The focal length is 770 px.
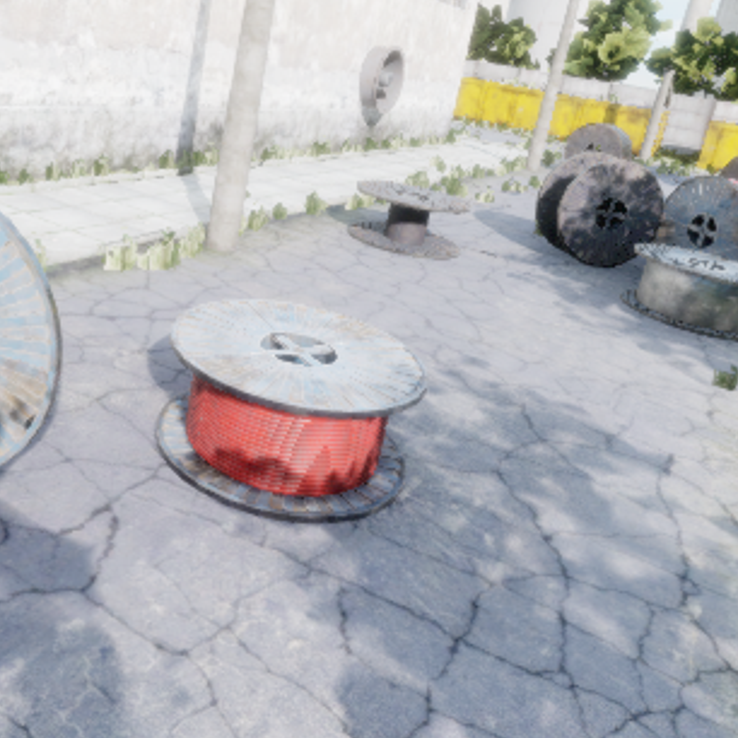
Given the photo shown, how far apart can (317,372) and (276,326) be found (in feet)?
2.83

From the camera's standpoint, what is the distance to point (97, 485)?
5522 millimetres

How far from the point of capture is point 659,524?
7.01 m

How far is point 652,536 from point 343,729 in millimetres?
3444

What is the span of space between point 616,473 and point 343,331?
2786 mm

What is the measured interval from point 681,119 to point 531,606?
161 ft

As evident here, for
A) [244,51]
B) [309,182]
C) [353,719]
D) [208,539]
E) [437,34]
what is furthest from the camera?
[437,34]

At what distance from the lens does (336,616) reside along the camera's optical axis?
5.02m

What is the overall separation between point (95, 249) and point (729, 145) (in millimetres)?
39661

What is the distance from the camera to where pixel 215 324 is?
6371mm

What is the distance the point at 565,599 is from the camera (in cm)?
578

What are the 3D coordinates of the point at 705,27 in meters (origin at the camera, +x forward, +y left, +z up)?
(49.91, -21.30, 22.02)

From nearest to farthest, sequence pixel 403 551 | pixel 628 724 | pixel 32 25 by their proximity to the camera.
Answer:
pixel 628 724, pixel 403 551, pixel 32 25

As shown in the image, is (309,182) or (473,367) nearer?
(473,367)

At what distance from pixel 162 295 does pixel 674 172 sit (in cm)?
3419

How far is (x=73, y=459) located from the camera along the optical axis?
5.72 m

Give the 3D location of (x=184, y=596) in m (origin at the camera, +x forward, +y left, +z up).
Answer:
(4.81, 1.12, -1.31)

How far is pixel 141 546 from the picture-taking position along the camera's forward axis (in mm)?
5090

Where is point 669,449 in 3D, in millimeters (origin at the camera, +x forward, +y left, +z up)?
(8426, -2866, -685)

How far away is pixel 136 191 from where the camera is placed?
13731 millimetres

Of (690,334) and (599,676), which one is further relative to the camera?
(690,334)

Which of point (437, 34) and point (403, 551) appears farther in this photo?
point (437, 34)

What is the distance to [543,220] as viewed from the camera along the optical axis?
15.7m
